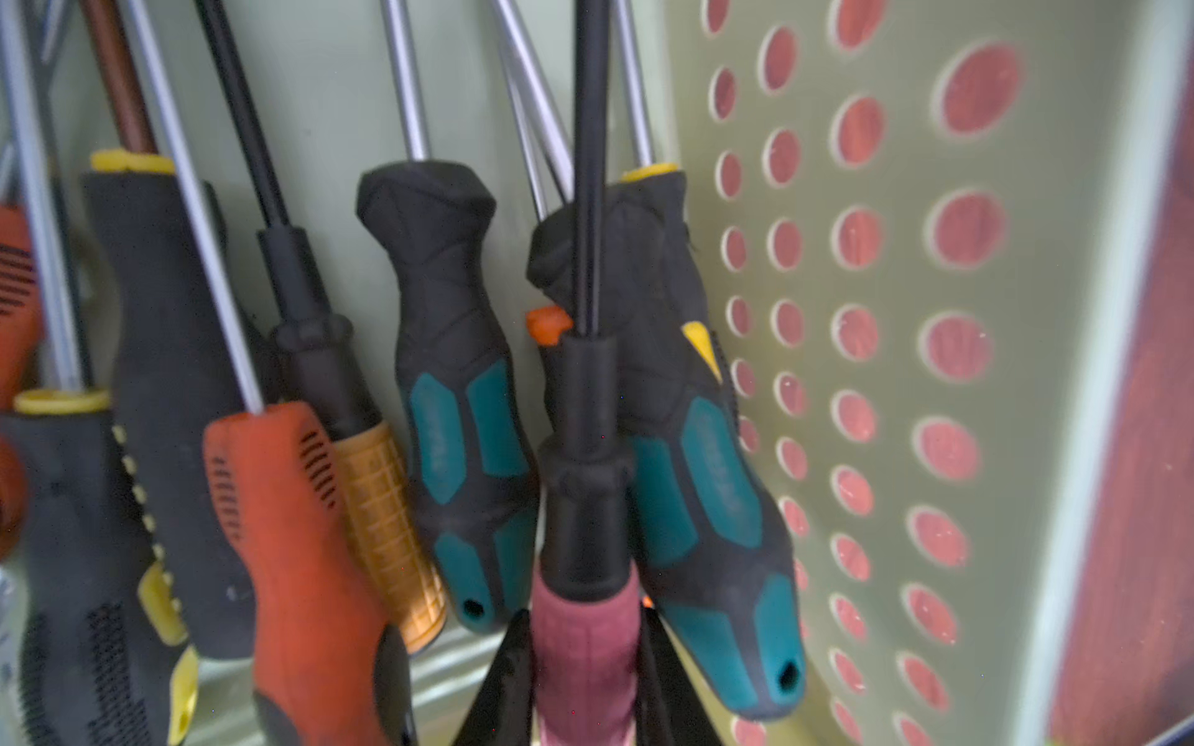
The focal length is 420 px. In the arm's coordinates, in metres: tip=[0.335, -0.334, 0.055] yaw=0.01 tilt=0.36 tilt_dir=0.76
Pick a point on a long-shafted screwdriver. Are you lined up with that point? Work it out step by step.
Long-shafted screwdriver: at (313, 335)
Going straight down, the gripper lands at: (590, 614)
Offset right in the picture ≈ -0.054 m
Offset up in the picture ≈ 0.060 m
Picture right, in the arm's axes = (cos(yaw), sin(yaw)) = (cos(0.01), sin(0.01)) = (1.000, 0.010)
Picture up, in the arm's axes = (-sin(yaw), cos(yaw)) = (-0.010, 1.000)
Move = offset right × picture right + offset up × picture up = -0.054 × (1.000, 0.010) + 0.060 × (-0.010, 1.000) = (-0.055, 0.059) m
Goal = tip + move = (0.335, -0.334) + (-0.055, 0.059) = (0.280, -0.275) m
Length of the move = √((-0.055)² + 0.059²) = 0.081 m
Lined up (within 0.02 m)? 0.081 ≥ 0.02, so no
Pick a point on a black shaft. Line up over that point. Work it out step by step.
Black shaft: at (221, 45)
Going straight down, the gripper lands at: (590, 614)
Offset right in the picture ≈ -0.064 m
Offset up in the picture ≈ 0.111 m
Picture right, in the arm's axes = (cos(yaw), sin(yaw)) = (cos(0.01), sin(0.01)) = (1.000, 0.010)
Picture up, in the arm's axes = (-sin(yaw), cos(yaw)) = (-0.010, 1.000)
Move = offset right × picture right + offset up × picture up = -0.064 × (1.000, 0.010) + 0.111 × (-0.010, 1.000) = (-0.065, 0.110) m
Goal = tip + move = (0.335, -0.334) + (-0.065, 0.110) = (0.270, -0.224) m
Length of the move = √((-0.065)² + 0.110²) = 0.128 m
Already lined up (within 0.02 m)? 0.128 ≥ 0.02, so no
